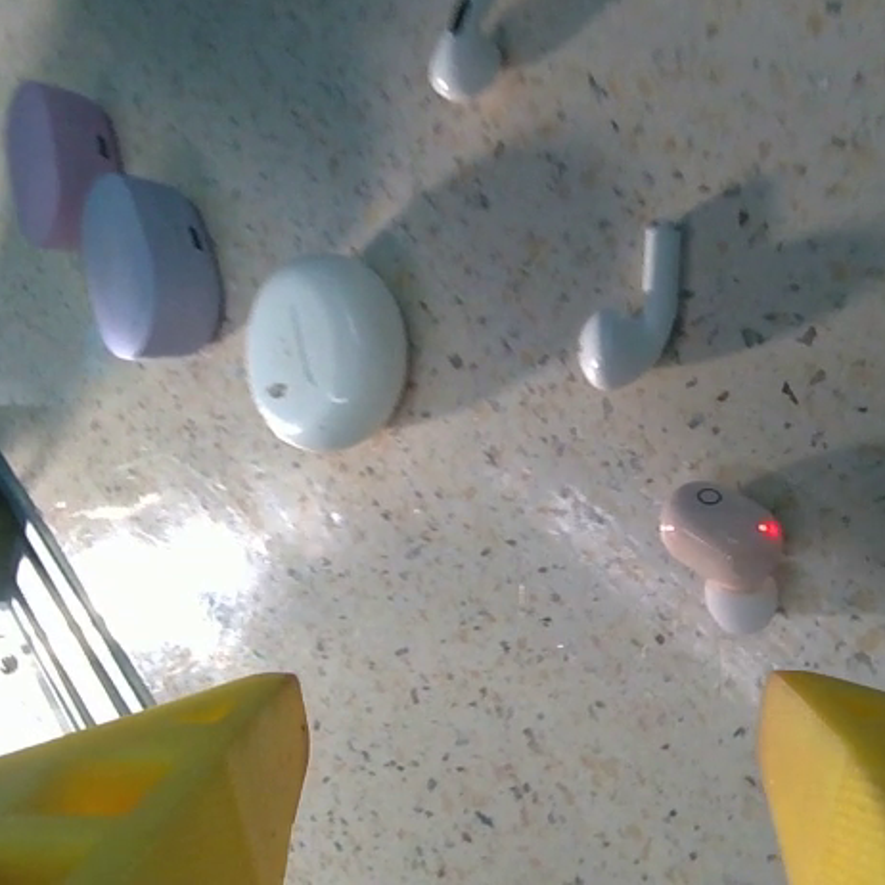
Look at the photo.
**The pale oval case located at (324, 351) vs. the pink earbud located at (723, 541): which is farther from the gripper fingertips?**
The pale oval case

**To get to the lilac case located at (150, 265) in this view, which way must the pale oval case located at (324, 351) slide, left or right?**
Left

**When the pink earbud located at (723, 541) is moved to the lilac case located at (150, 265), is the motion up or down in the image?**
Up

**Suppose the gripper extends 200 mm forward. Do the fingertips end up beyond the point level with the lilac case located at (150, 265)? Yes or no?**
Yes

